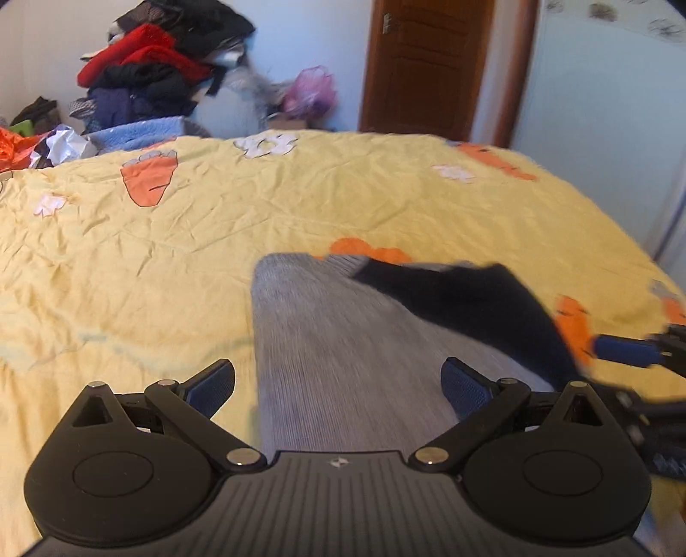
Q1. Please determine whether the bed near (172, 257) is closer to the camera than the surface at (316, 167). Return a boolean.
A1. True

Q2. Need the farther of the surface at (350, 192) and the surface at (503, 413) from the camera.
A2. The surface at (350, 192).

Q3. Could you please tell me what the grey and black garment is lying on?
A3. A yellow bedspread

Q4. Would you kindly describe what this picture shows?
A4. A black gripper with blue-padded fingers is in front of a grey and black garment on a yellow patterned bedspread, with a pile of clothes and a brown door in the background.

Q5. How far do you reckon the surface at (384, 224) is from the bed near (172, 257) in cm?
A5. 21.1 centimeters.

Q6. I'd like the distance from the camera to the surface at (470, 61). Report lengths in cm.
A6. 176.4 centimeters.

